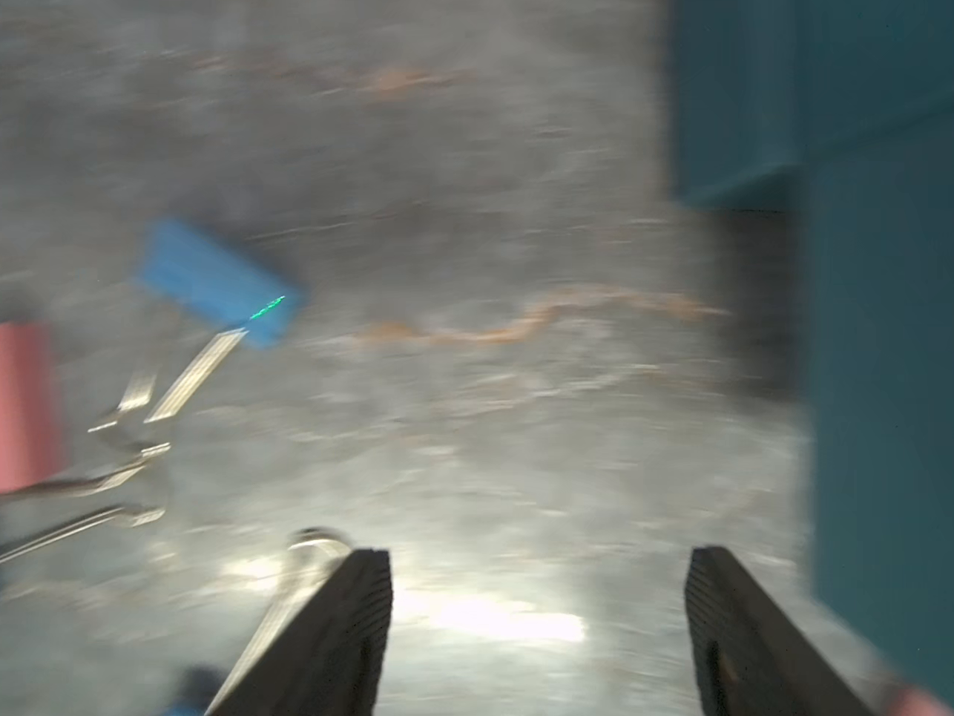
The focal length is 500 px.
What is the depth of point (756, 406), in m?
0.253
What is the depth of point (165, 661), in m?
0.186
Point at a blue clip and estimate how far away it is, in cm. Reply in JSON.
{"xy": [210, 280], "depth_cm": 18.0}
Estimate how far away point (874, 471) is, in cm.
14.4
